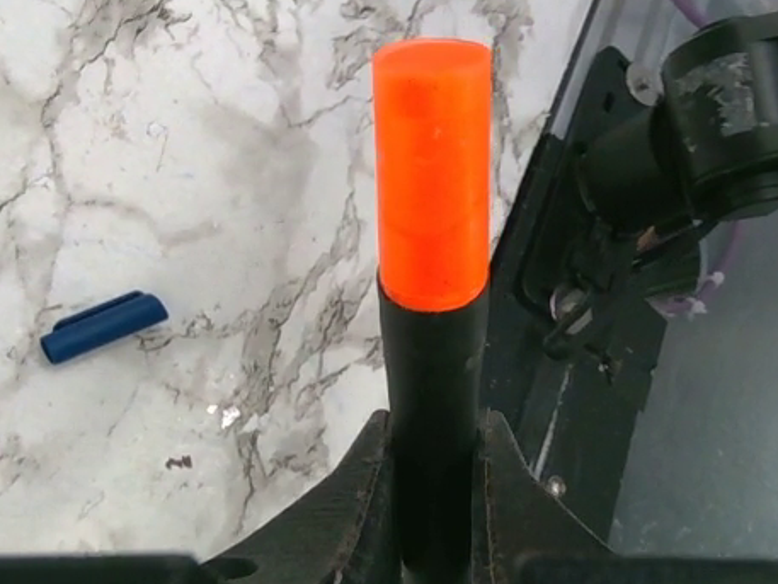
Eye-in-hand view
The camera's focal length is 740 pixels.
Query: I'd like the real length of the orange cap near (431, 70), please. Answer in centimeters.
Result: Physically, the orange cap near (431, 70) is about 3.5 cm in length.
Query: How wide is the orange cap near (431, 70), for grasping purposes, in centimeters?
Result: The breadth of the orange cap near (431, 70) is about 1.5 cm.
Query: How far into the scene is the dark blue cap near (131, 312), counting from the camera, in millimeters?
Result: The dark blue cap near (131, 312) lies at roughly 266 mm from the camera.
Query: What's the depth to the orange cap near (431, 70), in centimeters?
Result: The distance between the lens and the orange cap near (431, 70) is 8.8 cm.
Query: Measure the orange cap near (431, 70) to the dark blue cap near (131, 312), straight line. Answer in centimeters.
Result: A straight line from the orange cap near (431, 70) to the dark blue cap near (131, 312) would be 21.6 cm long.
